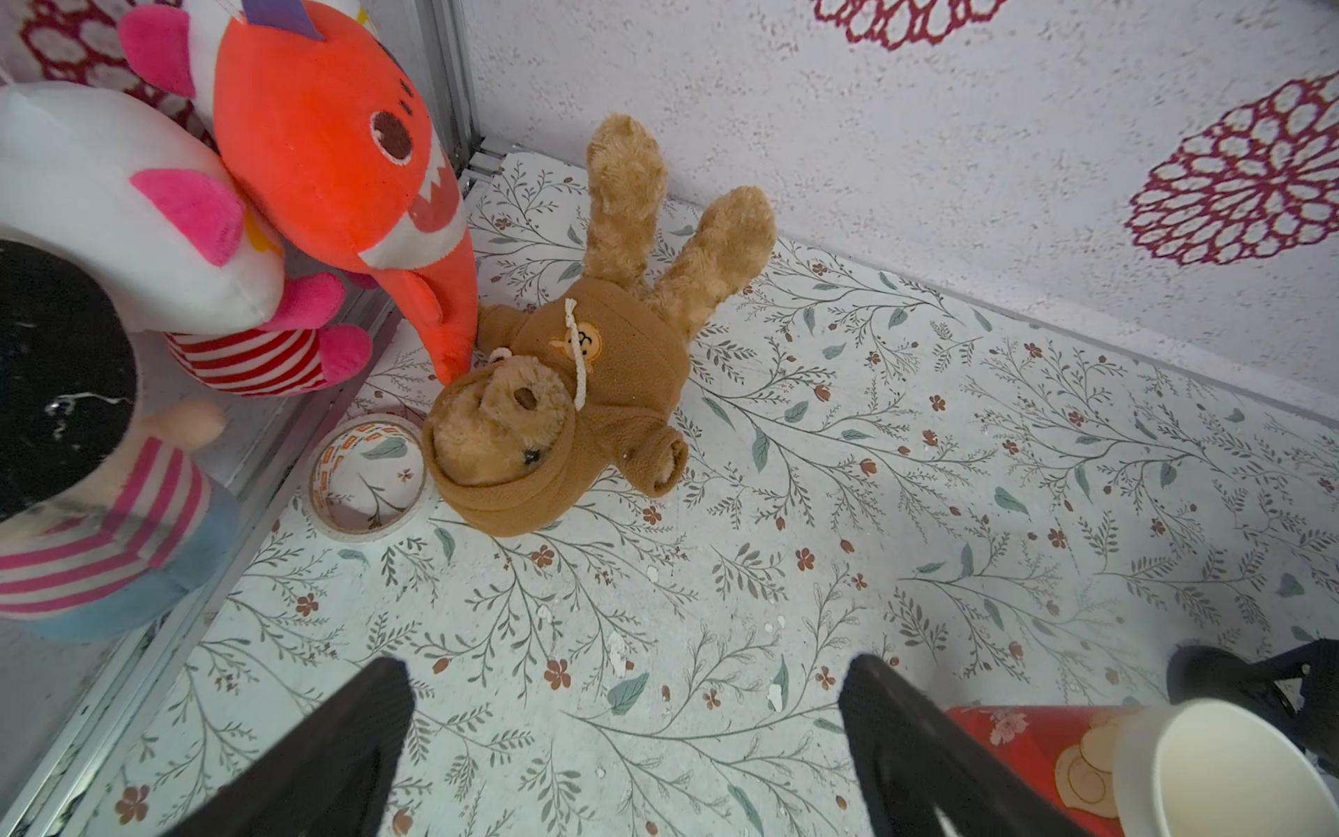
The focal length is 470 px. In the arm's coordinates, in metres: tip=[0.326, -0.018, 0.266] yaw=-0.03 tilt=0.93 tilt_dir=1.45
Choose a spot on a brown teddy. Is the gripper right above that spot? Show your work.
Brown teddy: pixel (537, 420)
Where the gripper would land: (597, 668)
Offset right in the picture ≈ -0.044 m
Offset up in the picture ≈ 0.127 m
Picture right, in the arm's axes = (cos(yaw), sin(yaw)) = (cos(-0.03), sin(-0.03)) = (1.000, -0.030)
Picture up, in the arm's axes = (-sin(yaw), cos(yaw)) = (0.030, 1.000)
Move = offset right · picture right + offset up · picture up = -0.044 · (1.000, -0.030) + 0.127 · (0.030, 1.000) = (-0.040, 0.128) m
Goal = tip + move = (0.326, -0.018) + (-0.040, 0.128) = (0.286, 0.110) m
Distance to move = √((-0.040)² + 0.128²) = 0.134 m
Lined up (within 0.02 m)? 0.134 ≥ 0.02, so no
